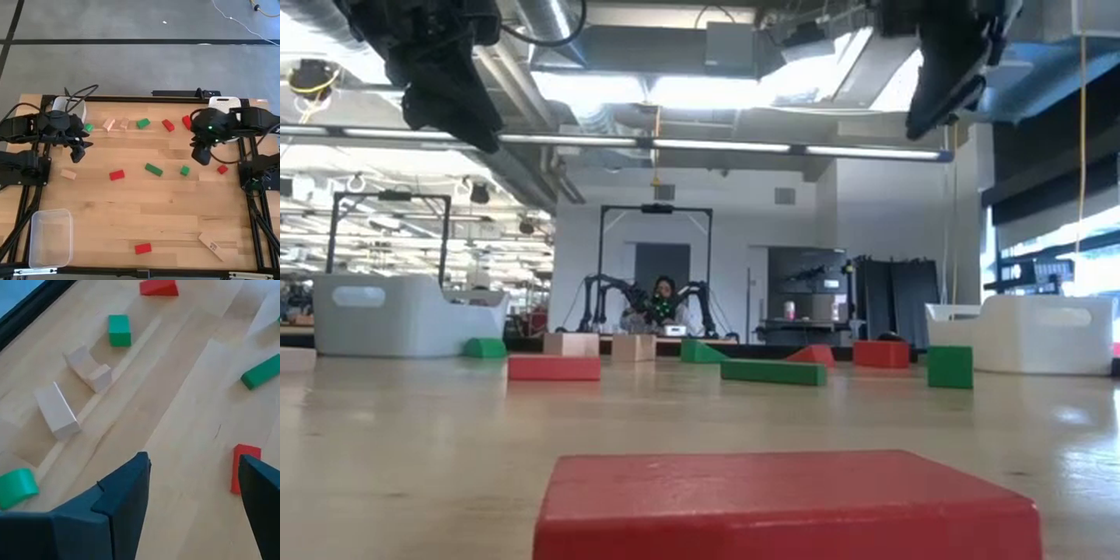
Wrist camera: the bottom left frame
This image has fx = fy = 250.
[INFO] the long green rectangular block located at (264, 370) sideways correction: Right: 12.6 centimeters
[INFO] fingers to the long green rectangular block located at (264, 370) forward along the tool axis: 28.4 centimeters
